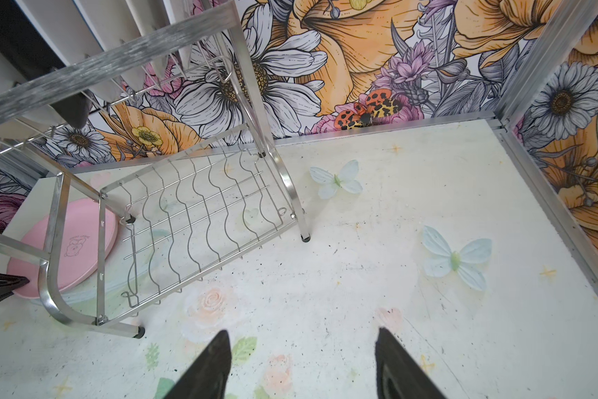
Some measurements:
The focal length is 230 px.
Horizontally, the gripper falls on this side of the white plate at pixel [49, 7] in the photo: right
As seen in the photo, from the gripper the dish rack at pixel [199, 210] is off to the left.
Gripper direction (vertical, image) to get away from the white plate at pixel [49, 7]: down.
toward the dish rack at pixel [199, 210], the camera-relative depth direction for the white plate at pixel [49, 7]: farther
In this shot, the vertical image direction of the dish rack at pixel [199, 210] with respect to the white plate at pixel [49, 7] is down.
